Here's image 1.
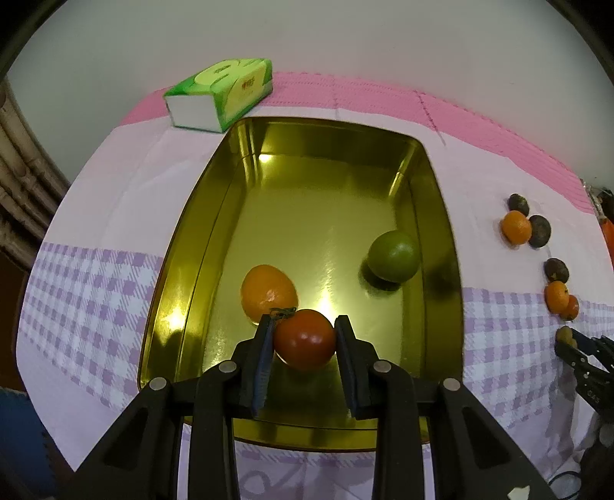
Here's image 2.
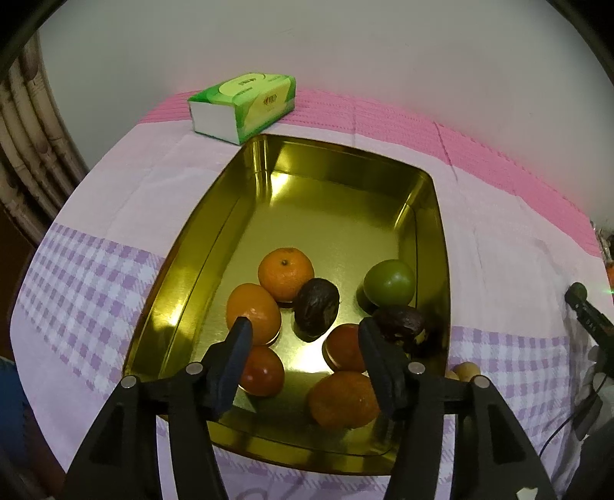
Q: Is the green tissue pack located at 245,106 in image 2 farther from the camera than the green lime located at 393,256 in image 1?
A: yep
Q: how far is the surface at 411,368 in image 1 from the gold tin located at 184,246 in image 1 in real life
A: approx. 0.177 m
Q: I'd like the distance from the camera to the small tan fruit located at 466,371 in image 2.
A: approx. 0.132 m
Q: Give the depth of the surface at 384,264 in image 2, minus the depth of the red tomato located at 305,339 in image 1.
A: 0.049 m
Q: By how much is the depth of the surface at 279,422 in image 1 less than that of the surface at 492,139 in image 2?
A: 0.199 m
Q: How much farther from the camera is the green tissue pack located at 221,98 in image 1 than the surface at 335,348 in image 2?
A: 0.079 m
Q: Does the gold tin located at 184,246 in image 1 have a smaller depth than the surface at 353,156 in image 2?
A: yep
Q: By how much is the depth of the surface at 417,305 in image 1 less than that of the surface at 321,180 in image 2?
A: 0.069 m
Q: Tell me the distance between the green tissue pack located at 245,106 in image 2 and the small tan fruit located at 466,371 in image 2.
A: approx. 0.342 m
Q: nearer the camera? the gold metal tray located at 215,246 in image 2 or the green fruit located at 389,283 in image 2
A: the green fruit
